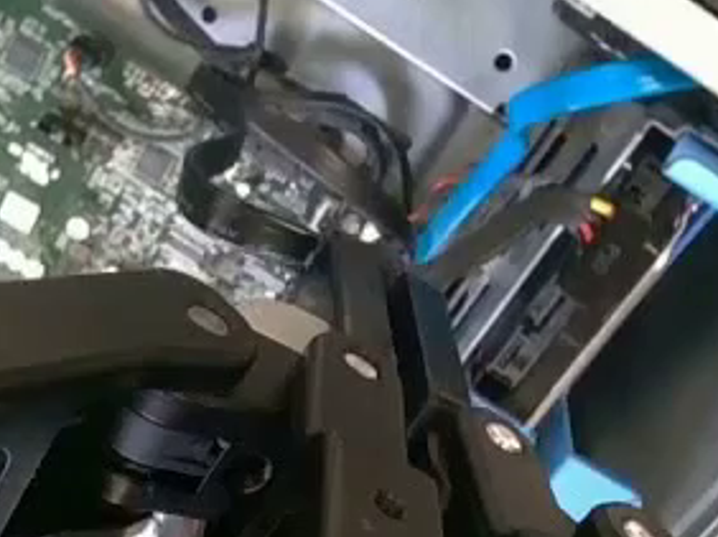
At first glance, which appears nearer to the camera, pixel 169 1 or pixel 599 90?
pixel 599 90

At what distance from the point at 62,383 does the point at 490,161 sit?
7.55 inches

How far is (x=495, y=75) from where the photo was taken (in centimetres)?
26.6

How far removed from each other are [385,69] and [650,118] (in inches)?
6.40

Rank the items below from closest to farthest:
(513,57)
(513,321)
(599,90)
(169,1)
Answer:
(599,90) < (513,321) < (513,57) < (169,1)

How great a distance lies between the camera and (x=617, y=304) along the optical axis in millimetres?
226

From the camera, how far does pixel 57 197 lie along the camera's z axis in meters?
0.378

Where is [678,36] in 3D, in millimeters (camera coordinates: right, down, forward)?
(59, -42, 190)

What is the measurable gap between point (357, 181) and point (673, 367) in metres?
0.128

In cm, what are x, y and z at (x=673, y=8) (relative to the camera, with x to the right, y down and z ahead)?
(5.7, -4.7, 18.8)

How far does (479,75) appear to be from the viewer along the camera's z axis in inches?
10.49

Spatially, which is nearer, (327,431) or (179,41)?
(327,431)

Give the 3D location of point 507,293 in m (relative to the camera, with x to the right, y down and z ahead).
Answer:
(0.035, 0.006, 0.237)

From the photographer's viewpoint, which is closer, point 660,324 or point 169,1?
point 660,324

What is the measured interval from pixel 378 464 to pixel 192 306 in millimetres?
31

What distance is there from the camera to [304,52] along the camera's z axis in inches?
14.15

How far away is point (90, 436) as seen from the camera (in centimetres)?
10.4

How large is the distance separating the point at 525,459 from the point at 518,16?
6.43 inches

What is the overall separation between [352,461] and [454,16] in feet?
0.614

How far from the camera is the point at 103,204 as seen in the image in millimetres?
377

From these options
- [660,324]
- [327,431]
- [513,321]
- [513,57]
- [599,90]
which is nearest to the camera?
[327,431]

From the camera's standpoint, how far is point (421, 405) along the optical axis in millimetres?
133

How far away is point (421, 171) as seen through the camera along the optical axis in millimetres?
366
